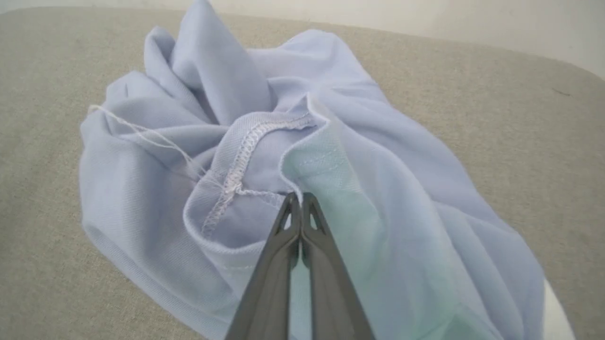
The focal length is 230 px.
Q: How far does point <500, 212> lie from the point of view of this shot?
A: 0.17 m from the camera.
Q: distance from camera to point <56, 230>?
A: Looks like 0.18 m.
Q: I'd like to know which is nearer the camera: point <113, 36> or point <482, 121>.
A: Looks like point <482, 121>.
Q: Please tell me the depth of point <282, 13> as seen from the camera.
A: 0.42 m or so.
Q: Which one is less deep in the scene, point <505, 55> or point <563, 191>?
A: Point <563, 191> is nearer.
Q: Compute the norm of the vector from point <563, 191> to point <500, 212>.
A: ~0.06 m
